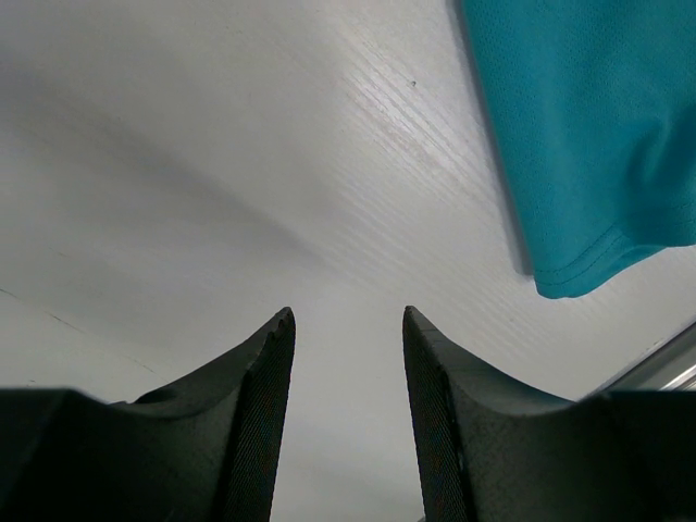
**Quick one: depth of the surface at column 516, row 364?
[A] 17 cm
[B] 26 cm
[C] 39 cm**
B

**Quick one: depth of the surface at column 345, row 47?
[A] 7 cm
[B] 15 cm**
B

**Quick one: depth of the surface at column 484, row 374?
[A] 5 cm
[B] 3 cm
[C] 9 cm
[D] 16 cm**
C

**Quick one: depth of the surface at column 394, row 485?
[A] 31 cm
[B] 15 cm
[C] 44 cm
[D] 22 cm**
A

